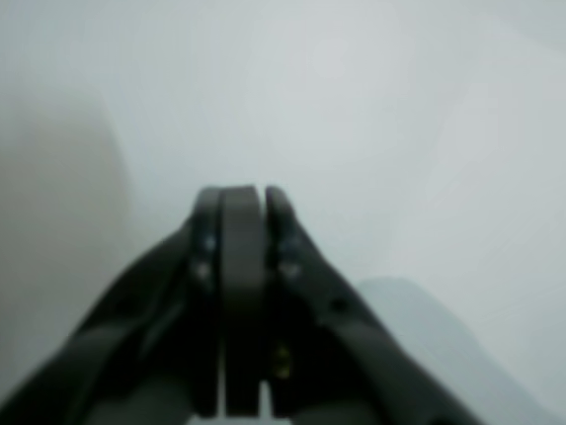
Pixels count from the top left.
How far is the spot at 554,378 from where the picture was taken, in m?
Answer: ~0.151 metres
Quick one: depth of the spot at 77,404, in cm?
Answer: ~6.1 centimetres
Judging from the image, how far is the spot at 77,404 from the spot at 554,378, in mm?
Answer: ~136 millimetres
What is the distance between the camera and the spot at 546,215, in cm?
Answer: ~15.4 centimetres
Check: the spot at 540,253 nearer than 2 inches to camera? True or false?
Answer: False
